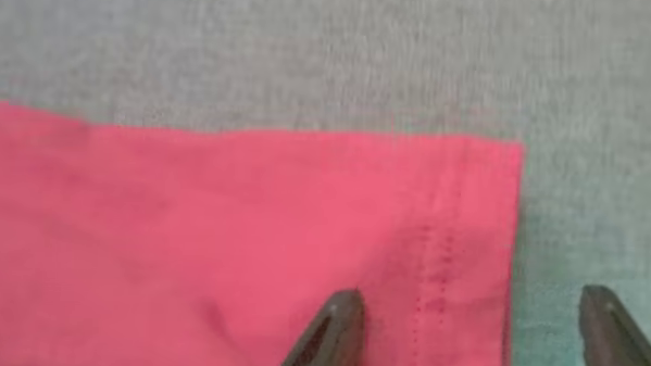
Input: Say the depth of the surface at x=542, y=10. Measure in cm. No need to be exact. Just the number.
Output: 15
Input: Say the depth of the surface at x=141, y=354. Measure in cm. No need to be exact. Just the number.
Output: 12
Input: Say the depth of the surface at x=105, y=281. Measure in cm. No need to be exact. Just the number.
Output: 13
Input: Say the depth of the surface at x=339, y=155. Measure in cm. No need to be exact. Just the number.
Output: 14
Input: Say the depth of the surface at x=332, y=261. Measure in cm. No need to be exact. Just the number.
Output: 12
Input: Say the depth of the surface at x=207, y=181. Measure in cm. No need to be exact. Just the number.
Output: 14
